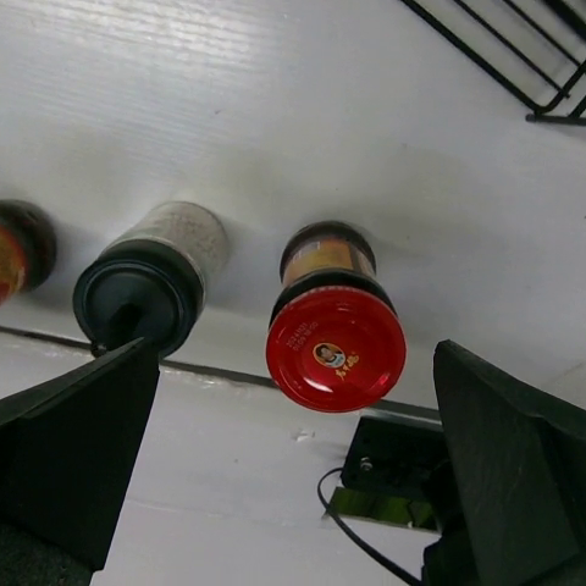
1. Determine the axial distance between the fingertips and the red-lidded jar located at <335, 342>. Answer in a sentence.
Moving straight along its axis, the tool tip reaches the level of the red-lidded jar located at <335, 342> after 4.2 cm.
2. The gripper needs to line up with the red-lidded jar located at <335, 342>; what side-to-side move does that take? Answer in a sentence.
The arm's lateral step to align the jaws with the red-lidded jar located at <335, 342> is 1.6 cm to the right.
